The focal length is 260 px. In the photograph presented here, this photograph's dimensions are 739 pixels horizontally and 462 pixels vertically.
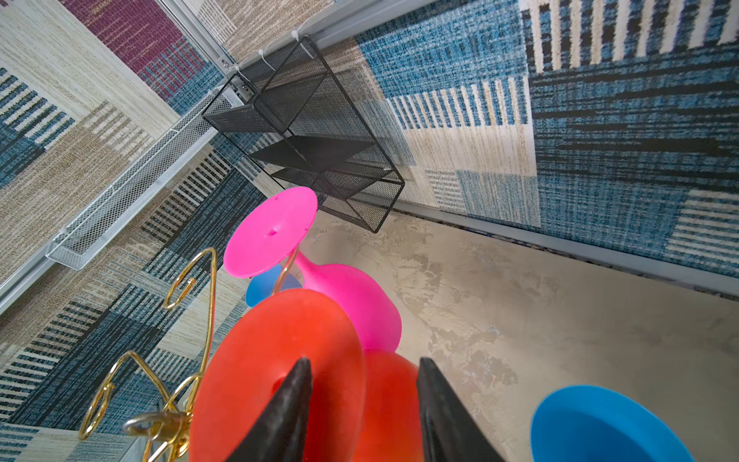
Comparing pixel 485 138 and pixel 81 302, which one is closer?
pixel 485 138

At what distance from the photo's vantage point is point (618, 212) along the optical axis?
33.9 centimetres

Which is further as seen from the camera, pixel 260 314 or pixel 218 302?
pixel 218 302

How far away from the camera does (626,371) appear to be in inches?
11.60

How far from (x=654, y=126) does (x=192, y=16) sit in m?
0.80

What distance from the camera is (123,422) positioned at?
67.0cm

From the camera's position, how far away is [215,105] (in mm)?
569

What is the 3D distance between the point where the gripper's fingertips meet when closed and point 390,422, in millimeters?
69

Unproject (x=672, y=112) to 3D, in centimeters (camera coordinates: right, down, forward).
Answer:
(27.5, -9.7, 23.3)

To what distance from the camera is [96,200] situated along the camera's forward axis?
20.77 inches

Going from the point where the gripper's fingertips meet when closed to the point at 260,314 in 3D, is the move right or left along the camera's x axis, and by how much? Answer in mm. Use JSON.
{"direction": "left", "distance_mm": 48}

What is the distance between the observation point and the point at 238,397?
10.9 centimetres

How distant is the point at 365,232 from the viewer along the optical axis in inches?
25.71

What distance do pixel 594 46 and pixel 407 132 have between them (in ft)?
0.88

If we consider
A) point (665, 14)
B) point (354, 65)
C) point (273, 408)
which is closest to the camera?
point (273, 408)

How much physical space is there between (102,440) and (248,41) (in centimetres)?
95.4

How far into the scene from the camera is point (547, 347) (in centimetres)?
34.3

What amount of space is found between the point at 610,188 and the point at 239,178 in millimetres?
773

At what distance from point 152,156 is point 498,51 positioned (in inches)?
26.19

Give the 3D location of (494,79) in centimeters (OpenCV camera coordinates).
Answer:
(15.1, -16.3, 30.4)

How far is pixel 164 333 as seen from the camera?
0.69 m

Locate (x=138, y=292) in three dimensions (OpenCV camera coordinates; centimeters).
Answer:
(-55.2, 14.8, 63.3)

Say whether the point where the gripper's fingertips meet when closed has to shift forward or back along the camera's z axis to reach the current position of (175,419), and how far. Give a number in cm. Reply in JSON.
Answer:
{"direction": "forward", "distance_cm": 5.6}

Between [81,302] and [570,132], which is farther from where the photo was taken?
[81,302]

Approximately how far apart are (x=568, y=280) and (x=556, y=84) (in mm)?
250

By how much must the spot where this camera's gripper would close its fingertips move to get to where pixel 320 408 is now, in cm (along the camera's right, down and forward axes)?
(-1.4, 0.6, -0.7)

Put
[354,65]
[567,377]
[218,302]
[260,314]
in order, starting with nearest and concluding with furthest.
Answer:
[260,314] → [567,377] → [354,65] → [218,302]
